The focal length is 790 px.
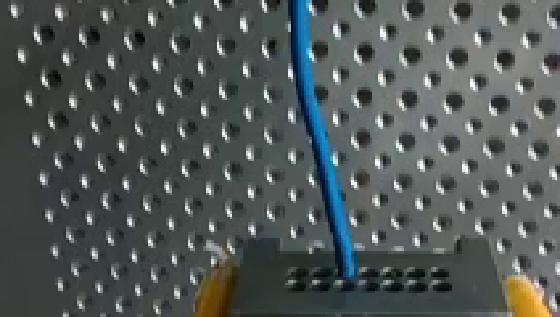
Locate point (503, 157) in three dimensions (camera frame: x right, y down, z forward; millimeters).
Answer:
(100, -1, 348)

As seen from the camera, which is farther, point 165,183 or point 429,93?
point 165,183

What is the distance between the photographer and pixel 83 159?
384 millimetres

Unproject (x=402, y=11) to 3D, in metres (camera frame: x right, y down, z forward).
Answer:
(0.051, -0.061, 0.329)

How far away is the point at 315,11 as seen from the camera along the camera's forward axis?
33.8 centimetres

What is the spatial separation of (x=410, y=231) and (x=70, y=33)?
17.6cm

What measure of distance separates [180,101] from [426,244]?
13.2 cm

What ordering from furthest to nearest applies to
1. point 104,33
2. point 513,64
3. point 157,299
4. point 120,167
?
point 157,299, point 120,167, point 104,33, point 513,64

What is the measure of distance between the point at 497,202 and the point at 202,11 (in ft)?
0.51

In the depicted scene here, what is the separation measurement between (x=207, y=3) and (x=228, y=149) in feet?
0.22

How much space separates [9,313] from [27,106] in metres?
0.12

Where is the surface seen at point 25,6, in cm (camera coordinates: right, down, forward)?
(-10.8, -6.5, 35.6)

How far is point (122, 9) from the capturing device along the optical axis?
1.144 feet

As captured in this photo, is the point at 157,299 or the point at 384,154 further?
the point at 157,299

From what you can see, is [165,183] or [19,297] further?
[19,297]

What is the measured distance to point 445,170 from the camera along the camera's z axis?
0.35 meters

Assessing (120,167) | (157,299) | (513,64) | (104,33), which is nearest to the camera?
(513,64)

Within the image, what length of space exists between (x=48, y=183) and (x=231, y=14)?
126 mm

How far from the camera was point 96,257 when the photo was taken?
0.41m

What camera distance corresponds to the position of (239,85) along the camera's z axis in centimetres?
35.5

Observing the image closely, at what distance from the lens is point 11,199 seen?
0.40 m

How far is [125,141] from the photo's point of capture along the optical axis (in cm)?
38.0

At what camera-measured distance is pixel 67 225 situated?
0.40m
